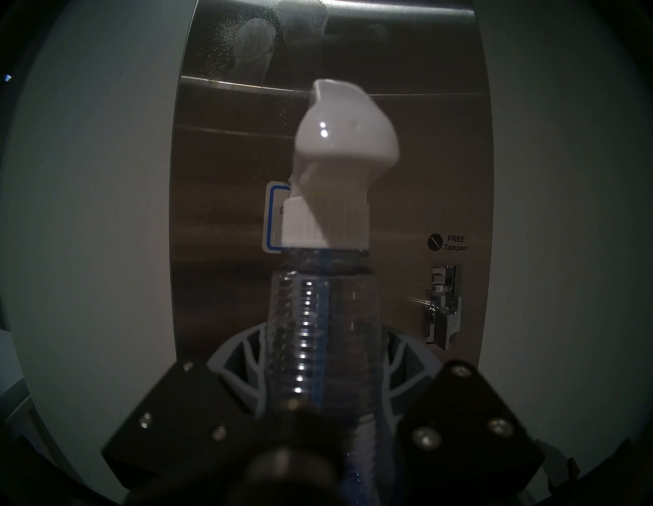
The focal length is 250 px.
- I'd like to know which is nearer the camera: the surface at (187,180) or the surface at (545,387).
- The surface at (187,180)
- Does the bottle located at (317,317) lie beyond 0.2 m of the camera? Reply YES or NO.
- NO
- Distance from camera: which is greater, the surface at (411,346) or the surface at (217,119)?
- The surface at (217,119)
